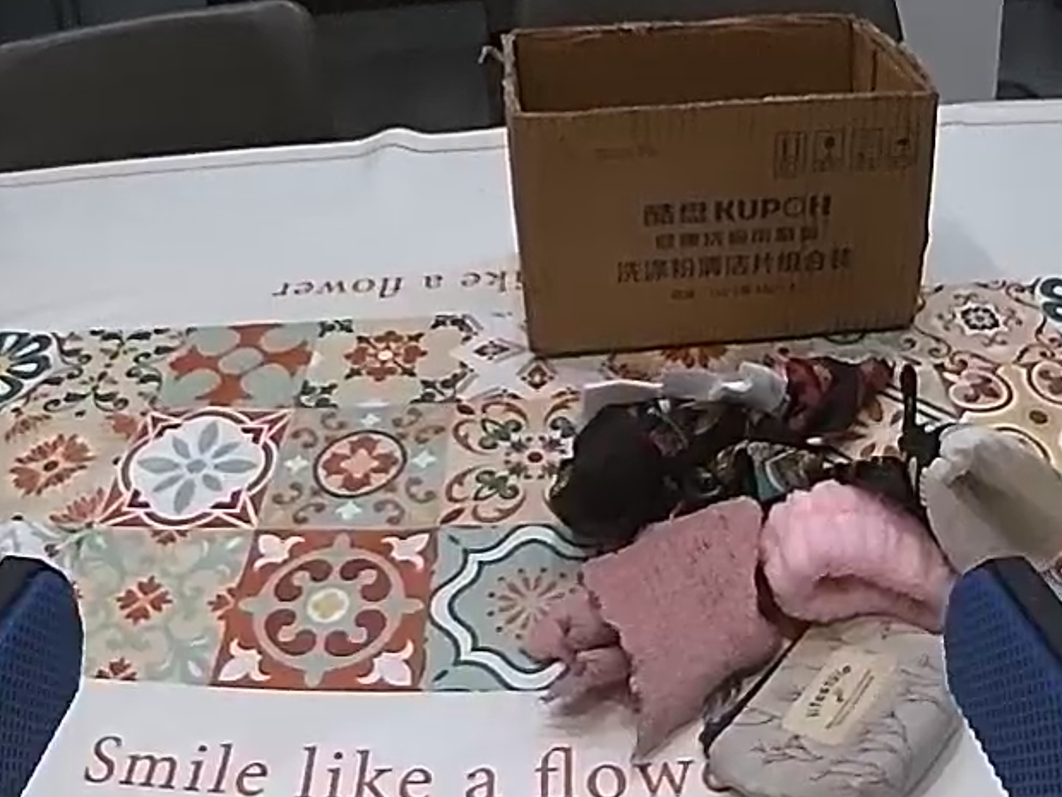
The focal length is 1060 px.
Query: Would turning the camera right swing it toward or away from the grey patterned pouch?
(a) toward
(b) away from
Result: (a) toward
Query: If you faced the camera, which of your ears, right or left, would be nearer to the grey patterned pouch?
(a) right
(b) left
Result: (b) left
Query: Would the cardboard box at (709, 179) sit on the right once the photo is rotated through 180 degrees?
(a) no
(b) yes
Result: (a) no
